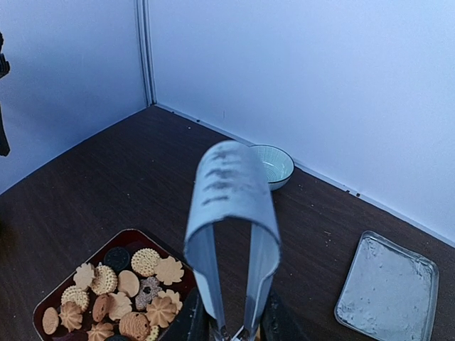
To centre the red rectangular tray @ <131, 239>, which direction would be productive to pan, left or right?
Left.
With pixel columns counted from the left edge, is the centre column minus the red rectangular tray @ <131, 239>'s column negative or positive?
Positive.
